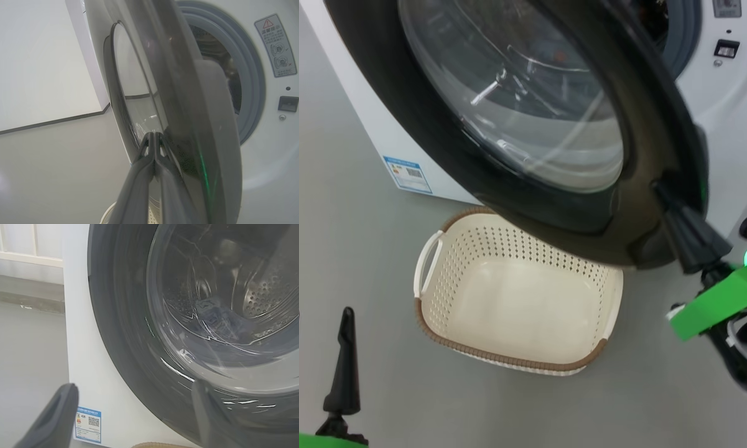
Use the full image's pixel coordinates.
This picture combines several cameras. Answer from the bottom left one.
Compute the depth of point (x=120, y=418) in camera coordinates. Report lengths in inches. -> approximately 23.1 in
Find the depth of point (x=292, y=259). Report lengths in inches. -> approximately 15.6 in
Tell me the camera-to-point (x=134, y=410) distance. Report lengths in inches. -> approximately 22.3 in
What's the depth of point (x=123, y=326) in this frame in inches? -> approximately 17.9 in
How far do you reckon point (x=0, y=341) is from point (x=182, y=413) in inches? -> approximately 35.4 in
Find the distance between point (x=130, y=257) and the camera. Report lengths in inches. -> approximately 16.6 in
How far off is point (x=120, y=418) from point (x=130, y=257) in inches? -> approximately 13.9 in
